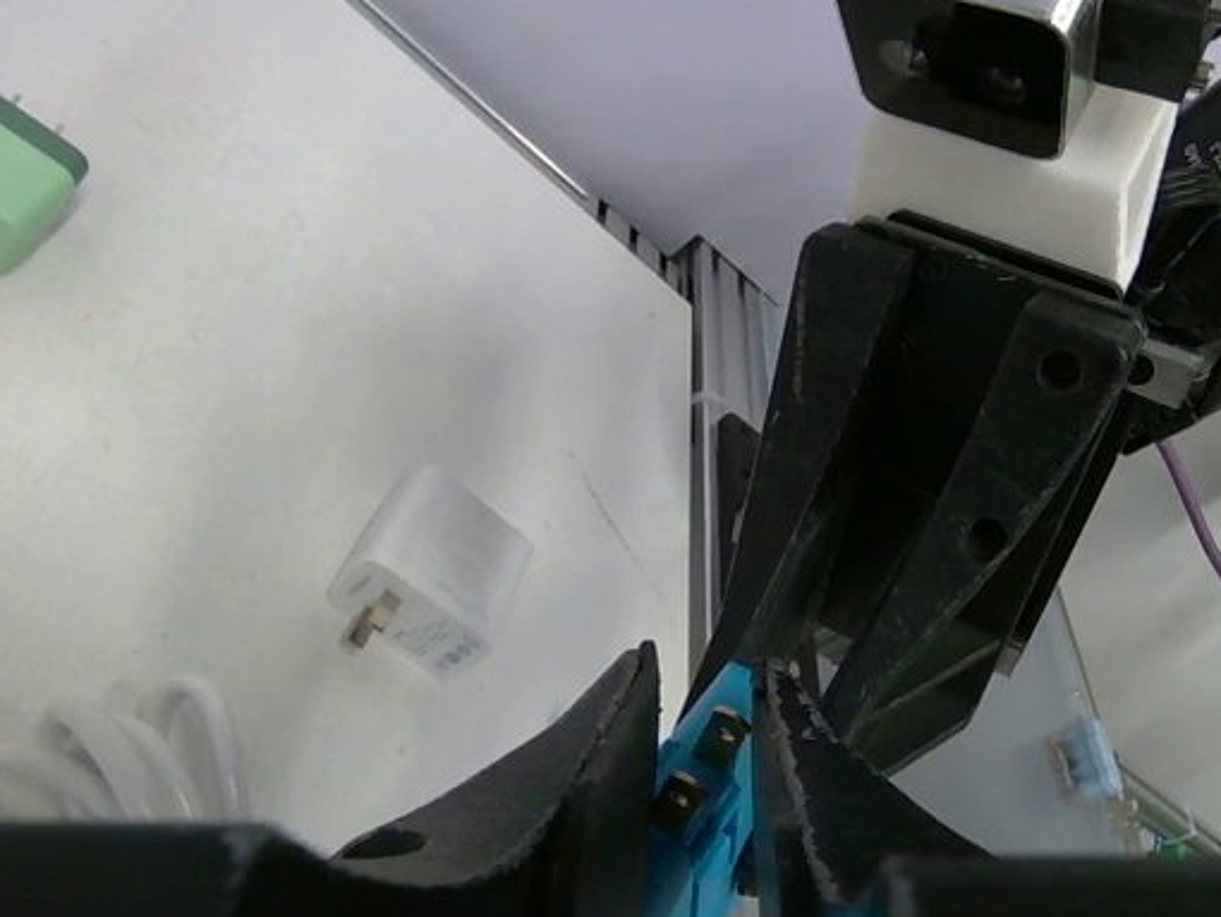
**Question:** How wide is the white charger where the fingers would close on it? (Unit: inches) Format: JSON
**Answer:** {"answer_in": 2.1}

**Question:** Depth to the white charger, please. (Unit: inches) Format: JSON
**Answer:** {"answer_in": 12.5}

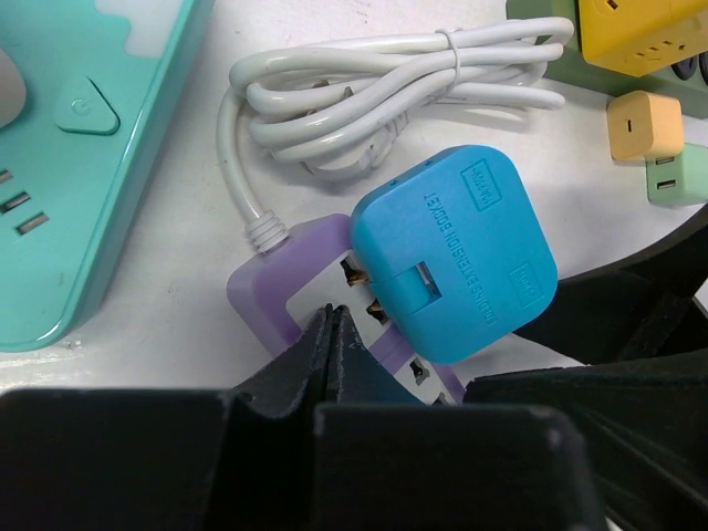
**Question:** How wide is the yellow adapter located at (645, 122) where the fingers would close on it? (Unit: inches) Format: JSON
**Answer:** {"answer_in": 1.8}

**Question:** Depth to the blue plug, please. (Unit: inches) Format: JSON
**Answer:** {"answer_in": 5.6}

